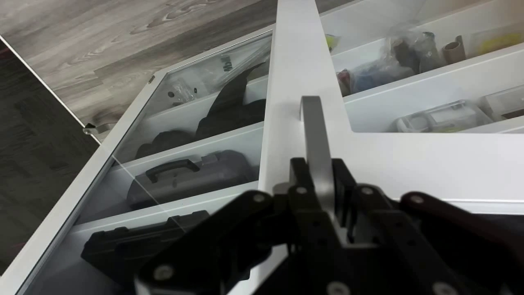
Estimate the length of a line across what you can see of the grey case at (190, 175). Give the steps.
Actual size ≈ 33.3 cm
Endpoints: (128, 191), (247, 162)
Size in pixels = √((247 - 128)² + (191 - 162)²) = 122 px
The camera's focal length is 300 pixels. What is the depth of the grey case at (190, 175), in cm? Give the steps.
Depth = focal length · actual size / size in pixels = 300 · 33.3 / 122 = 81.9 cm
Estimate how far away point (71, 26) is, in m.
1.297
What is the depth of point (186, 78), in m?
1.279
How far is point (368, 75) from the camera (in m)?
0.852
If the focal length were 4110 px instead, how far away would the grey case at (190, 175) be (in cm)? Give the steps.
Depth = focal length · actual size / size in pixels = 4110 · 33.3 / 122 = 1121.8 cm
